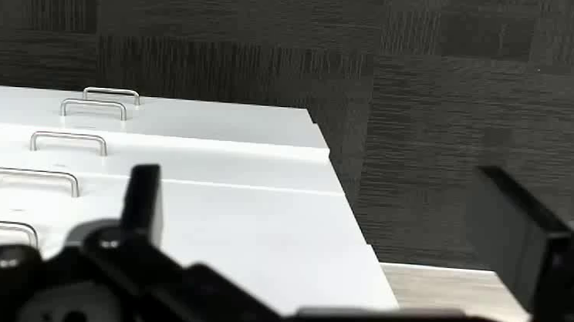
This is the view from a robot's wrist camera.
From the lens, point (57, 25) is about 1.2 m away.
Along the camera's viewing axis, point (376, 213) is 1.4 m out.
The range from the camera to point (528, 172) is 1.4 m.
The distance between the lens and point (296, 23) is 1.2 m.
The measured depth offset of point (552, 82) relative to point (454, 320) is 1.2 m.
